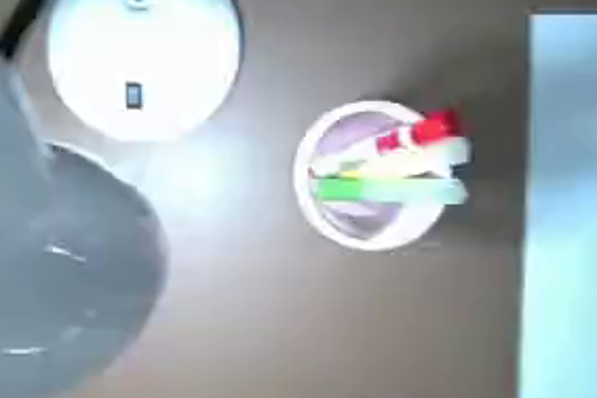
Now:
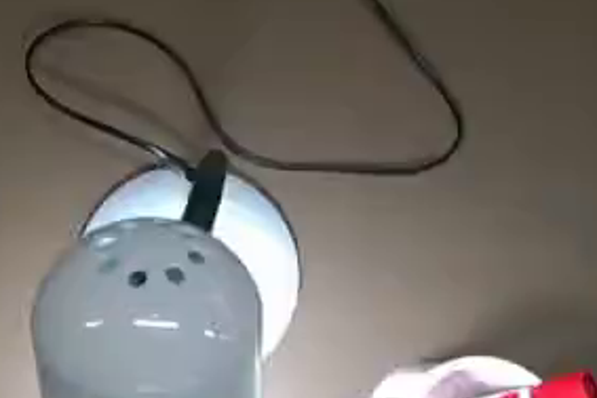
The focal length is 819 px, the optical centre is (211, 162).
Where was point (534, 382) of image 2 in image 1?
[416, 120]
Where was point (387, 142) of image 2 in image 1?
out of view
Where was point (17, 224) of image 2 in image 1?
out of view
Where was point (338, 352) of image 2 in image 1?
[279, 101]
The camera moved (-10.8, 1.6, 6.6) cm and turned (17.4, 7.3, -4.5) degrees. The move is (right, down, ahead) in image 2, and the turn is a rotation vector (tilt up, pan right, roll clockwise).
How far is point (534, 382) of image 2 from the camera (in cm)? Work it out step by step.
Match in image 1: (416, 120)
Lens distortion: small
With the camera's turn undone = (416, 120) rotated by (-17.4, -7.3, 4.5) degrees = (305, 384)
Shift in x = 305 - 534 = -229 px
Pixels from centre = 305 - 211 = 94 px
Depth = (focal length * move right - pixels from centre * move ahead) / shift = (819 * (-10.8) - 94 * 6.6) / (-229) = (-8845.2 - 620.4) / (-229) = -9465.6 / (-229) = 41.3 cm
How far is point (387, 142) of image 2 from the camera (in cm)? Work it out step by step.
Match in image 1: out of view, so can't triangulate
Depth ≈ 53.7 cm
